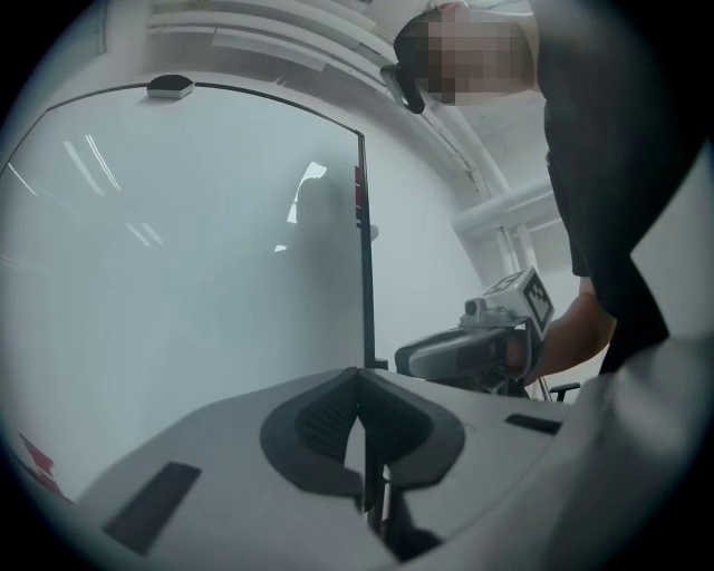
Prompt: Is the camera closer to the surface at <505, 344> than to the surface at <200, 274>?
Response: Yes

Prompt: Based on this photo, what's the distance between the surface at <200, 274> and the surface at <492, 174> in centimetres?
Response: Around 194 centimeters

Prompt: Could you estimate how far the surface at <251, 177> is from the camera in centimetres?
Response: Around 21 centimeters

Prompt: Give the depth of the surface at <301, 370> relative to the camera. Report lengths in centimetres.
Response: Around 20 centimeters

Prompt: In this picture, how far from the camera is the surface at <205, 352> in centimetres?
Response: Around 15 centimeters

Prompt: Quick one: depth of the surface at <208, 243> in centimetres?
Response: Around 17 centimeters

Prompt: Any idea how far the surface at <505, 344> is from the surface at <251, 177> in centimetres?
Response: Around 39 centimeters

